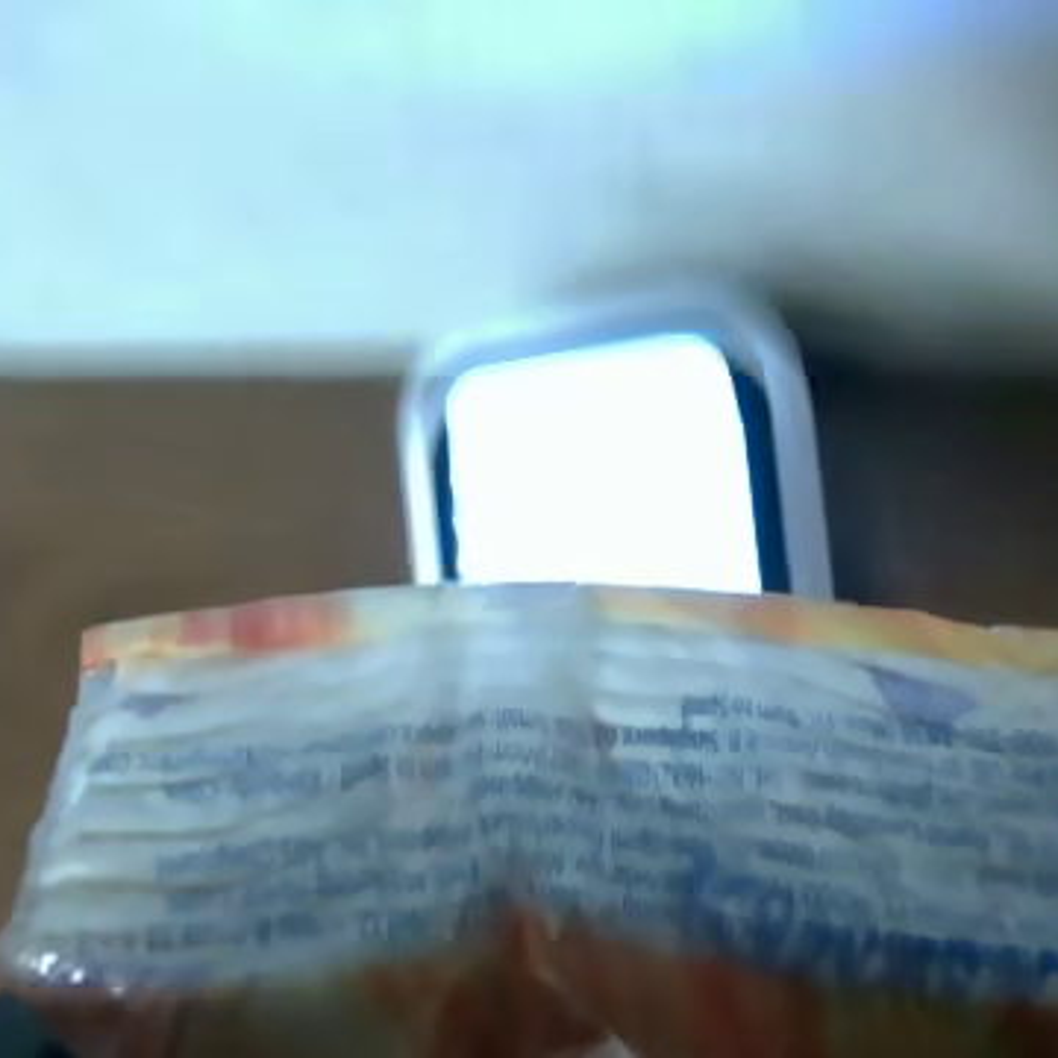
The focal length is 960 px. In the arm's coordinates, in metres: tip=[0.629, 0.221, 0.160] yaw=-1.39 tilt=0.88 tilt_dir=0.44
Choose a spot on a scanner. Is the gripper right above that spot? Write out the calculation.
Scanner: at (612, 454)
Where the gripper would land: (565, 875)
Error right in the picture ≈ -0.012 m, ignoring height (the point only appears right of the landing spot because of the viewpoint)
Error up in the picture ≈ 0.084 m
Picture right, in the arm's axes = (cos(yaw), sin(yaw)) = (cos(-1.39), sin(-1.39)) = (0.180, -0.984)
Picture up, in the arm's axes = (-sin(yaw), cos(yaw)) = (0.984, 0.180)
Move = error right * picture right + error up * picture up = -0.012 * (0.180, -0.984) + 0.084 * (0.984, 0.180) = (0.080, 0.027) m
New position = tip + move = (0.629, 0.221) + (0.080, 0.027) = (0.709, 0.248) m
Distance to move = sqrt(0.080^2 + 0.027^2) = 0.084 m
Lined up (within 0.02 m)? 0.084 >= 0.02, so no
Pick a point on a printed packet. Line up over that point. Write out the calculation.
Printed packet: at (592, 777)
Where the gripper would land: (565, 875)
Error right in the picture ≈ 0.012 m
Error up in the picture ≈ 0.004 m
Picture right, in the arm's axes = (cos(yaw), sin(yaw)) = (cos(-1.39), sin(-1.39)) = (0.180, -0.984)
Picture up, in the arm's axes = (-sin(yaw), cos(yaw)) = (0.984, 0.180)
Move = error right * picture right + error up * picture up = 0.012 * (0.180, -0.984) + 0.004 * (0.984, 0.180) = (0.006, -0.011) m
New position = tip + move = (0.629, 0.221) + (0.006, -0.011) = (0.635, 0.210) m
Distance to move = sqrt(0.006^2 + (-0.011)^2) = 0.013 m
Already lined up (within 0.02 m)? 0.013 < 0.02, so yes
